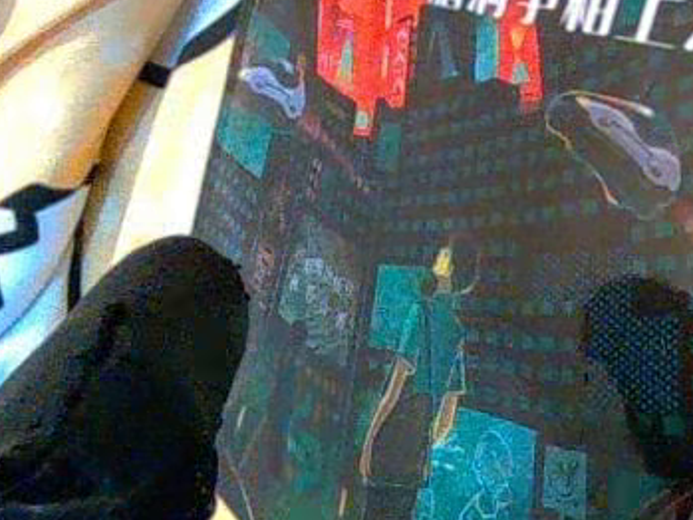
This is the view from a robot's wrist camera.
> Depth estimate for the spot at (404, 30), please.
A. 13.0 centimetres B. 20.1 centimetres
A
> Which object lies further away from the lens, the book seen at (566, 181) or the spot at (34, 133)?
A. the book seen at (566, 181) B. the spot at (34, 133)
B
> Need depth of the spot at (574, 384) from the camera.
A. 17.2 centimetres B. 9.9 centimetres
B
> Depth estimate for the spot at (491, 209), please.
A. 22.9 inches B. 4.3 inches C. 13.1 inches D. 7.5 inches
B
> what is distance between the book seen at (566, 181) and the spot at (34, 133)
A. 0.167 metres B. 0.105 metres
A
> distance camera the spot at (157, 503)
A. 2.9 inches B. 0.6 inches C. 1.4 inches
A
